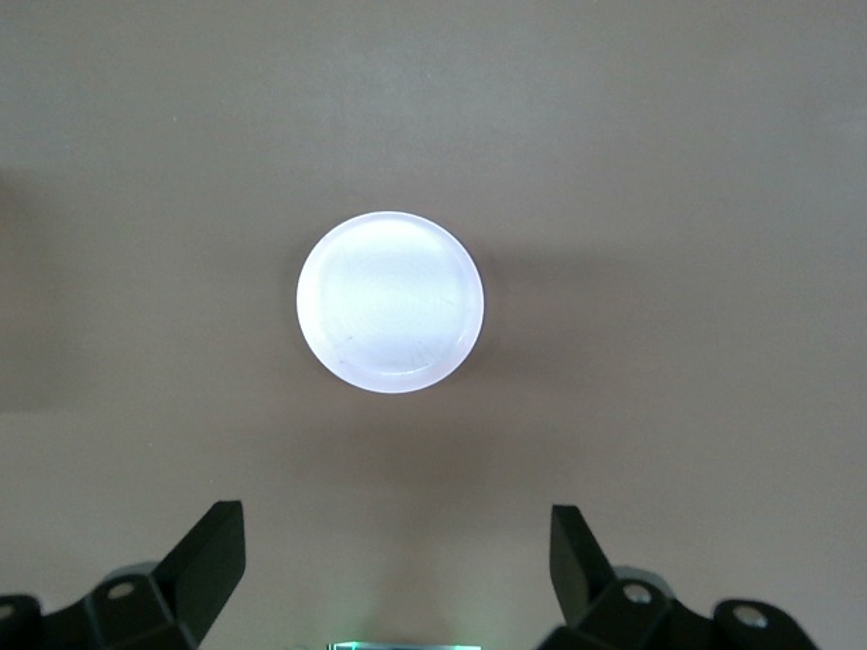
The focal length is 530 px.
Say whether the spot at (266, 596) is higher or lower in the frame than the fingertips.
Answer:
lower
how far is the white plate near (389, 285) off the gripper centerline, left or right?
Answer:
left 0.033 metres
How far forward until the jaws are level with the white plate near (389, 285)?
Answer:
0.371 metres
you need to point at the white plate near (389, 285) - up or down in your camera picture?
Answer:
up
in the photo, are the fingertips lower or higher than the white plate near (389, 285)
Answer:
lower
